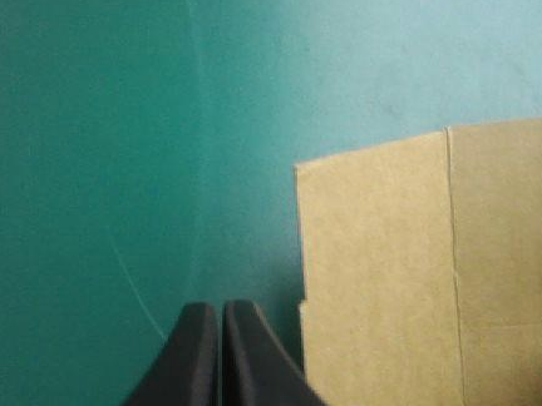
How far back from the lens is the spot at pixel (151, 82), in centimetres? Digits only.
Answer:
43.2
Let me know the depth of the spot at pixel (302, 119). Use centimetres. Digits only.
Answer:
42.1
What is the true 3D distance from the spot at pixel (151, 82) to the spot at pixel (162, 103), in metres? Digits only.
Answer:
0.020
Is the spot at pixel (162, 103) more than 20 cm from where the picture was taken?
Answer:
yep
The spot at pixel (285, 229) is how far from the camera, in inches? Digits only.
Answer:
15.6
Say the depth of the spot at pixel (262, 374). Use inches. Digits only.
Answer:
3.5
